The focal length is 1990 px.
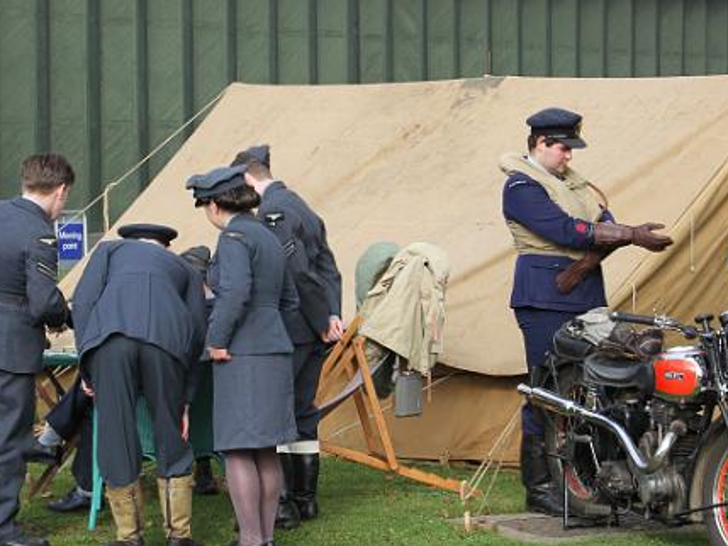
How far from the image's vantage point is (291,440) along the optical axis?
833 cm

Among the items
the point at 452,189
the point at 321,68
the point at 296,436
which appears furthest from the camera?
the point at 321,68

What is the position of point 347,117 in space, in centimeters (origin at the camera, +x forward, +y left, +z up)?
(1323, 11, 103)

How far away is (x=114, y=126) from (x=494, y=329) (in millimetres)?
27151

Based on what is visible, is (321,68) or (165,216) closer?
(165,216)

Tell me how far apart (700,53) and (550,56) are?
5811 mm

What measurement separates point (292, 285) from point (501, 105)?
4053 millimetres

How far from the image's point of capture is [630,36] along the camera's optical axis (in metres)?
47.8

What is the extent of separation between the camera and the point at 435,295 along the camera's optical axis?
10.4 m

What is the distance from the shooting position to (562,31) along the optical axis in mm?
45906

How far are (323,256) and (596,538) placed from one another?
2104mm

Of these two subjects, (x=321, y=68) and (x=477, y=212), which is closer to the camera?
(x=477, y=212)

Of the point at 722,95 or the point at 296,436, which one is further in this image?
the point at 722,95

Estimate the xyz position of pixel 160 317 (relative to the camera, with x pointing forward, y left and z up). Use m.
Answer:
(8.40, 0.86, -0.19)

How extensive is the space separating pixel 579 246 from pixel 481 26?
3510 cm

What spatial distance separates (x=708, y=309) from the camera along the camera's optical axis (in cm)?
1122

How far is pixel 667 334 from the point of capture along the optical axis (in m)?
10.6

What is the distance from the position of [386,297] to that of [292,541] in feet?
6.71

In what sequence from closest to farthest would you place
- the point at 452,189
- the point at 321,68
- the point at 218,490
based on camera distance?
the point at 218,490
the point at 452,189
the point at 321,68

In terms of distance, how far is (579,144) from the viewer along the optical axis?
9.42 meters

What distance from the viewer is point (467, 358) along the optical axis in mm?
10963

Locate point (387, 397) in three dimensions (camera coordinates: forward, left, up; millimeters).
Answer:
(10944, -131, -686)

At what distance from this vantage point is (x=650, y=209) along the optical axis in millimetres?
11026
